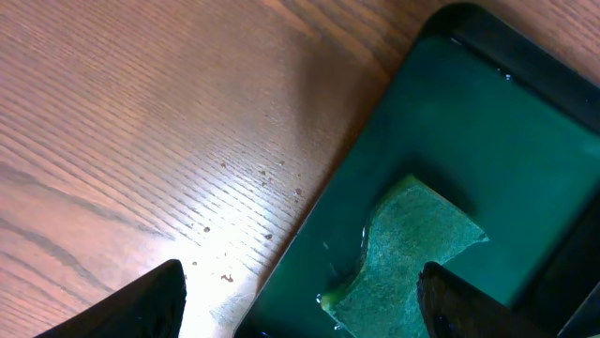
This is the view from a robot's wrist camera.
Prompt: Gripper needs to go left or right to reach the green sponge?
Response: right

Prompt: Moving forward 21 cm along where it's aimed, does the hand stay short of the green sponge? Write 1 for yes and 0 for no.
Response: 0

